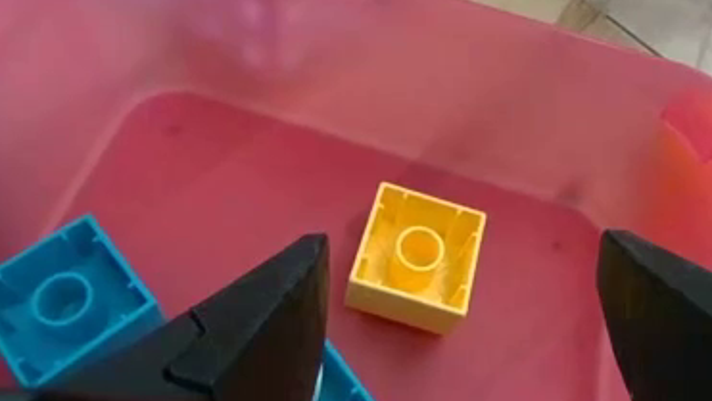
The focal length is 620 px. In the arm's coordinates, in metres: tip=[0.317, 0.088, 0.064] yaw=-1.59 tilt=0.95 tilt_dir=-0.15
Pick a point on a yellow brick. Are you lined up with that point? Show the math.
Yellow brick: pixel (417, 254)
Going straight down, the gripper lands at: (399, 370)
Offset right in the picture ≈ 0.001 m
Offset up in the picture ≈ 0.027 m
Picture right, in the arm's axes = (cos(yaw), sin(yaw)) = (cos(-1.59), sin(-1.59)) = (-0.019, -1.000)
Picture up, in the arm's axes = (-sin(yaw), cos(yaw)) = (1.000, -0.019)
Move = offset right * picture right + offset up * picture up = 0.001 * (-0.019, -1.000) + 0.027 * (1.000, -0.019) = (0.027, -0.002) m
Goal = tip + move = (0.317, 0.088) + (0.027, -0.002) = (0.344, 0.086) m
Distance to move = sqrt(0.027^2 + (-0.002)^2) = 0.027 m
Lined up (within 0.02 m)? 0.027 >= 0.02, so no
